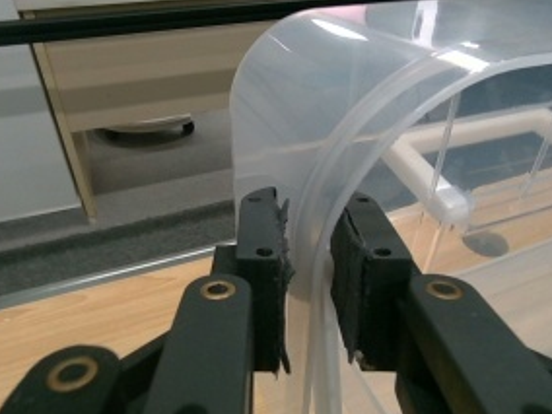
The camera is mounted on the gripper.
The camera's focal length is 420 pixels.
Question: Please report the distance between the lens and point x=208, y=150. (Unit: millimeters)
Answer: 1777 millimeters

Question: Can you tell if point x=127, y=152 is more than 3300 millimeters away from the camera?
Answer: Nope

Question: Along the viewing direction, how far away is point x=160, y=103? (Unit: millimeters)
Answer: 1294 millimeters

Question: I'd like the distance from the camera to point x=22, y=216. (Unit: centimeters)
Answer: 129.3 centimeters

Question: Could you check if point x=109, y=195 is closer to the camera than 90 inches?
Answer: Yep

